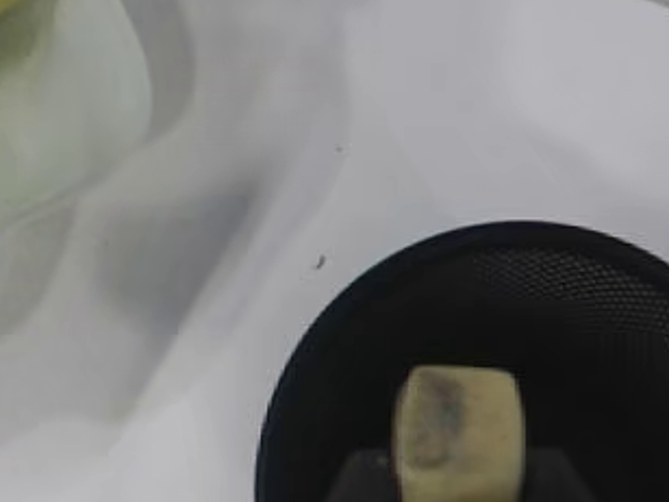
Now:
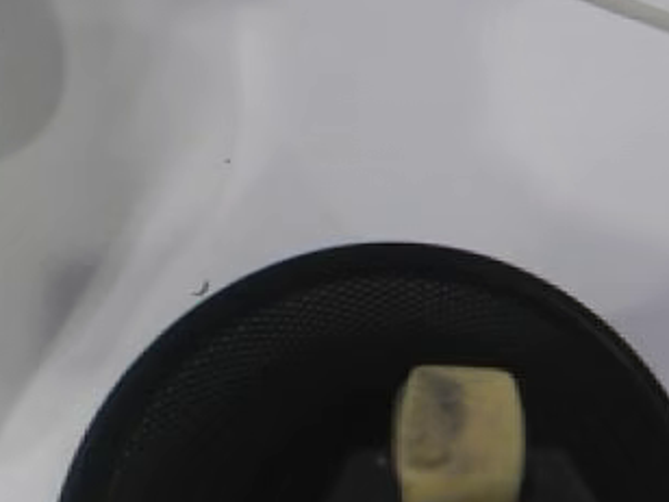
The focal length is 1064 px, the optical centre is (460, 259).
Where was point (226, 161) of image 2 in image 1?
[339, 150]
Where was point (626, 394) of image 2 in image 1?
out of view
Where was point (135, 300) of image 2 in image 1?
[261, 273]
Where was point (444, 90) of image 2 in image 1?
[532, 86]
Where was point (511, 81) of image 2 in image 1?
[593, 78]
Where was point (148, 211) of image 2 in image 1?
[271, 194]
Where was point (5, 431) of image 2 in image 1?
[152, 385]
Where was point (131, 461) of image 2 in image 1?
[315, 398]
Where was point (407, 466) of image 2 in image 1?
on the gripper
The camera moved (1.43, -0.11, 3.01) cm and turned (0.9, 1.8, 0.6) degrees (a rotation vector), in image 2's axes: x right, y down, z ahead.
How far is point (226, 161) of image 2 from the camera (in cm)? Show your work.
Match in image 1: (339, 150)
Lens distortion: small
With the camera's turn undone = (339, 150) rotated by (-0.9, -1.8, -0.6) degrees = (304, 168)
Shift in x = 304 - 226 = 78 px
Pixels from centre = 304 - 460 = -156 px
Depth = (focal length * move right - pixels from centre * move ahead) / shift = (1064 * 1.43 - (-156) * 3.01) / 78 = (1521.52 - (-469.56)) / 78 = 1991.08 / 78 = 25.5 cm
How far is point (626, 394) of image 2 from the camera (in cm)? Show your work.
Match in image 1: out of view, so can't triangulate
Estimated depth ~ 14.4 cm
